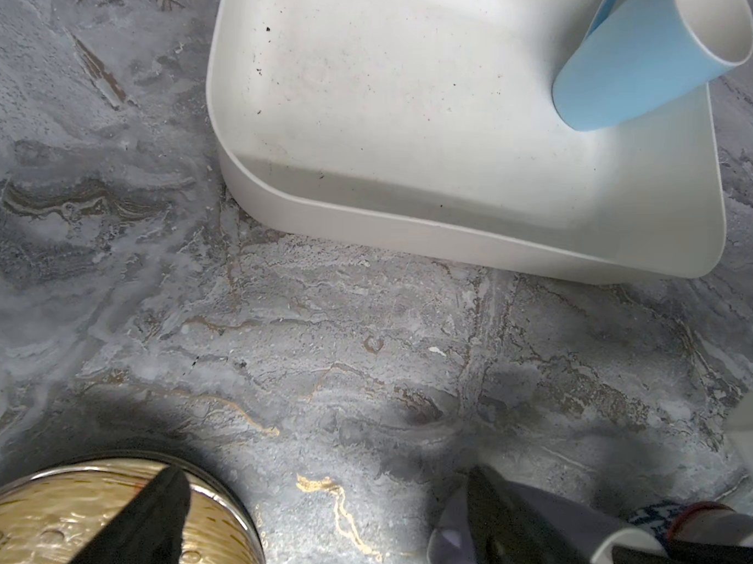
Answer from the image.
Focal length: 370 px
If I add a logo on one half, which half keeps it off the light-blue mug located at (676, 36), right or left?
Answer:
Left.
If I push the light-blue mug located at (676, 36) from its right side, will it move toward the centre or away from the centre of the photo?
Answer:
Toward the centre.
